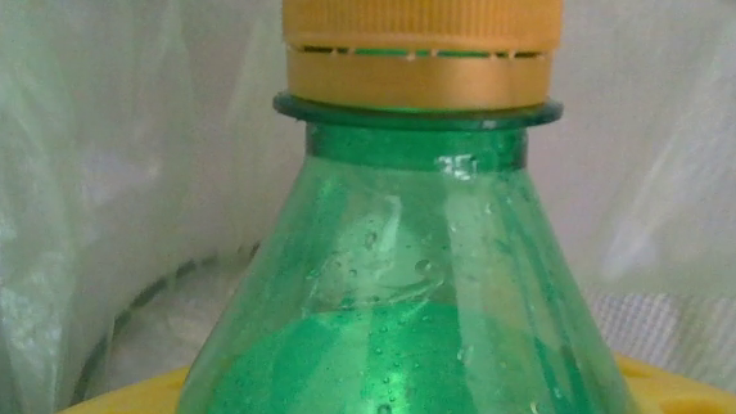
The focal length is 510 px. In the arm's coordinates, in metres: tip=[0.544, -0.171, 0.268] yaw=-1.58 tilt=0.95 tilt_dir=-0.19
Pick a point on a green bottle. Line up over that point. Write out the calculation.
Green bottle: pixel (409, 334)
Spot straight below the gripper: (404, 380)
Error right in the picture: about -0.008 m
Error up in the picture: about 0.001 m
Picture right, in the arm's axes = (cos(yaw), sin(yaw)) = (cos(-1.58), sin(-1.58)) = (-0.009, -1.000)
Picture up, in the arm's axes = (-sin(yaw), cos(yaw)) = (1.000, -0.009)
Move = error right * picture right + error up * picture up = -0.008 * (-0.009, -1.000) + 0.001 * (1.000, -0.009) = (0.001, 0.008) m
Goal = tip + move = (0.544, -0.171) + (0.001, 0.008) = (0.545, -0.163) m
Length of the move = sqrt(0.001^2 + 0.008^2) = 0.008 m
Lined up to begin with (within 0.02 m)? 0.008 < 0.02, so yes
